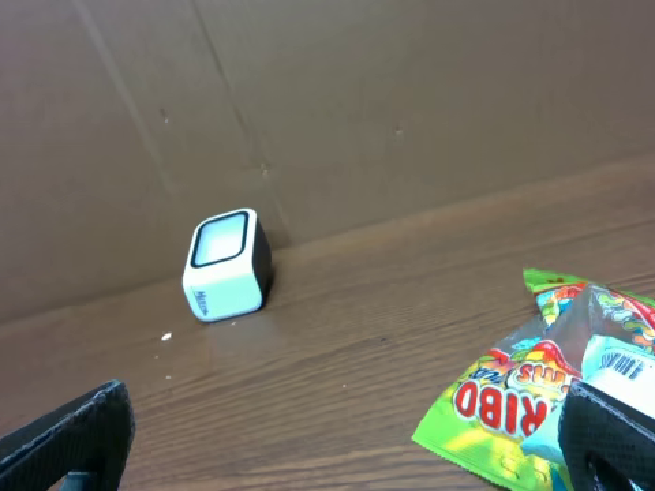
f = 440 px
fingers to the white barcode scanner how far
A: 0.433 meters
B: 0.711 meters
A: 0.433 meters
